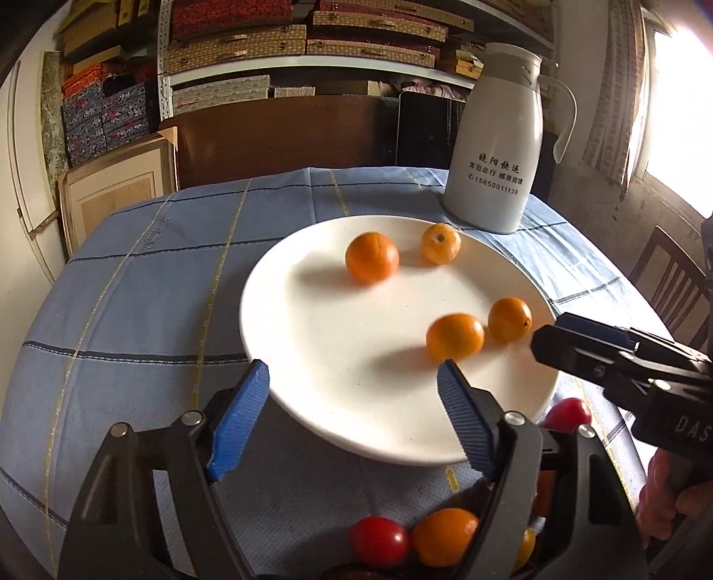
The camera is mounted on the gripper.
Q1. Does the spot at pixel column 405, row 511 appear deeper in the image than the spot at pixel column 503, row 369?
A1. no

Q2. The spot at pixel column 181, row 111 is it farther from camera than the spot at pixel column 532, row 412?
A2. yes

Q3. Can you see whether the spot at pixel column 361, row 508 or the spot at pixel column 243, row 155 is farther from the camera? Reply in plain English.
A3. For the spot at pixel column 361, row 508 versus the spot at pixel column 243, row 155, the deeper object is the spot at pixel column 243, row 155.

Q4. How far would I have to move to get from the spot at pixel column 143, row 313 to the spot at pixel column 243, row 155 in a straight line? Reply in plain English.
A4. As the crow flies, the spot at pixel column 143, row 313 to the spot at pixel column 243, row 155 is 897 millimetres.

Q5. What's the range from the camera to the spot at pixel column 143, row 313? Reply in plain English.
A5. In this image, the depth of the spot at pixel column 143, row 313 is roughly 209 millimetres.

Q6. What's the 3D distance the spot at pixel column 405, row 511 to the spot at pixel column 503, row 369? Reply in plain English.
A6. In the real scene, the spot at pixel column 405, row 511 and the spot at pixel column 503, row 369 are separated by 126 millimetres, point to point.

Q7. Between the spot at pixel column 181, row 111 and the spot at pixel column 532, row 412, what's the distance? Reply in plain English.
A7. The spot at pixel column 532, row 412 lies at a distance from the spot at pixel column 181, row 111 of about 1254 millimetres.

